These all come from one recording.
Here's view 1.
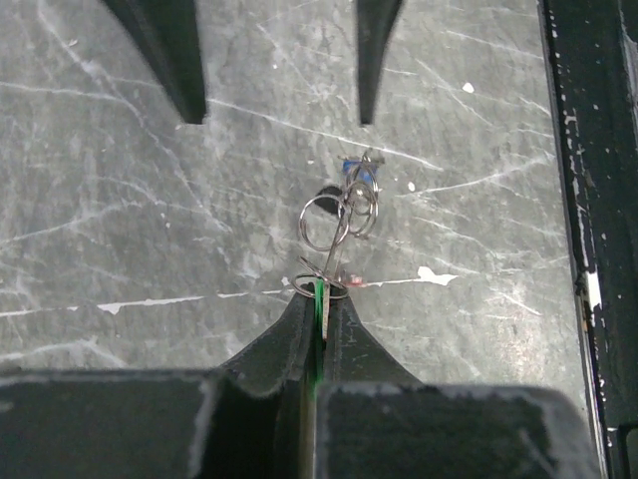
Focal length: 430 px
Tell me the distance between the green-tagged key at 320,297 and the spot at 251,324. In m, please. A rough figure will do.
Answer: approx. 0.28 meters
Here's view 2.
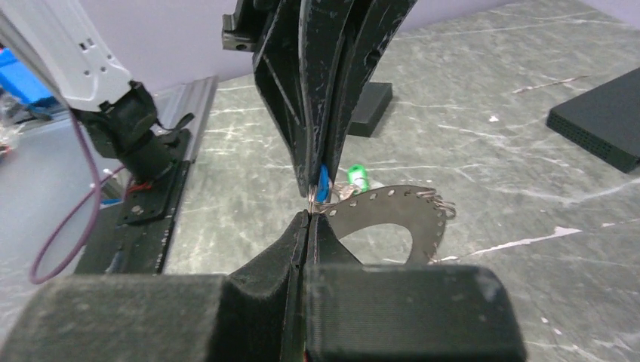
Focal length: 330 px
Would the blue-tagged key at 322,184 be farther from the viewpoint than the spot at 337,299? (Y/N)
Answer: Y
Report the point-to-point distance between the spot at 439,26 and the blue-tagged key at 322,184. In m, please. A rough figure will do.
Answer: approx. 0.60 meters
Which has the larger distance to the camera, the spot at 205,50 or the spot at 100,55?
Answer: the spot at 205,50
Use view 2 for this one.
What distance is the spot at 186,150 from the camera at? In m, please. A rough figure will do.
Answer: approx. 0.54 meters
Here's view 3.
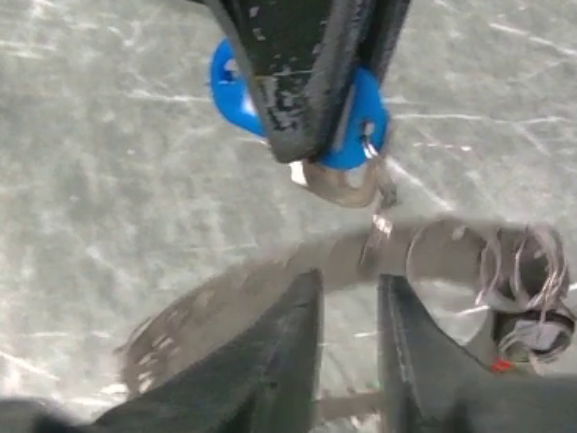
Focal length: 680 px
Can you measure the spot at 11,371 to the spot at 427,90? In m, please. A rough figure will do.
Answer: approx. 0.29 meters
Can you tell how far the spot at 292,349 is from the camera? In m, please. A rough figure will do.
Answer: approx. 0.10 meters
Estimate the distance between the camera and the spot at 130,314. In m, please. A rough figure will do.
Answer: approx. 0.39 meters
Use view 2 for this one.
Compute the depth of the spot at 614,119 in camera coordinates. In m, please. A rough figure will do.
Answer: approx. 0.35 meters
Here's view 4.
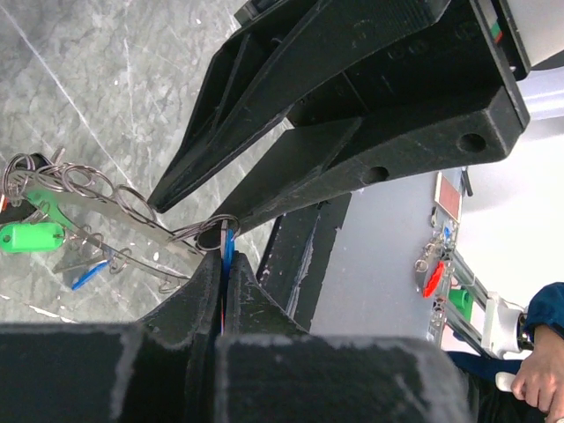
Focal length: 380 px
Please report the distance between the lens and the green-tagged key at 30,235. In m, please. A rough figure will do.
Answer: approx. 0.27 meters
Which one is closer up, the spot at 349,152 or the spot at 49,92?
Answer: the spot at 349,152
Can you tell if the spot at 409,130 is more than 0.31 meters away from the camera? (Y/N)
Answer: N
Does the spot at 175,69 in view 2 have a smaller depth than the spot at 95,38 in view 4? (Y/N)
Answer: N
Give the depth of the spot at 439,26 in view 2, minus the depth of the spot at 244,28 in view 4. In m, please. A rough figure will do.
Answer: 0.49 meters
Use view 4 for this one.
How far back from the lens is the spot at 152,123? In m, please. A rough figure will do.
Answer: approx. 0.37 meters
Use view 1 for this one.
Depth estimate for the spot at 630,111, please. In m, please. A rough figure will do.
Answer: approx. 0.37 meters
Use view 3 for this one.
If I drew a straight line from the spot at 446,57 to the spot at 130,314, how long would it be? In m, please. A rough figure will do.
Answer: approx. 0.25 meters
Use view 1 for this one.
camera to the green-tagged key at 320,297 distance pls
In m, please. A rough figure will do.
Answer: approx. 0.13 meters
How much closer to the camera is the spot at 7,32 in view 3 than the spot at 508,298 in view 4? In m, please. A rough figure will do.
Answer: 0.58 meters
